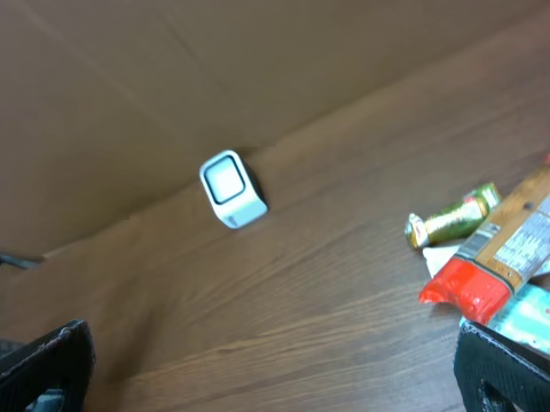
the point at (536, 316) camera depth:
17.2 in
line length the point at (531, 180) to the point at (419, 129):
8.2 in
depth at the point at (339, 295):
23.5 in
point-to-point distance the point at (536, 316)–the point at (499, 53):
17.8 in
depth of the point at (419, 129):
25.6 in
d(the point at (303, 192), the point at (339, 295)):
8.3 in
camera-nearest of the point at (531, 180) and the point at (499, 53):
The point at (531, 180)
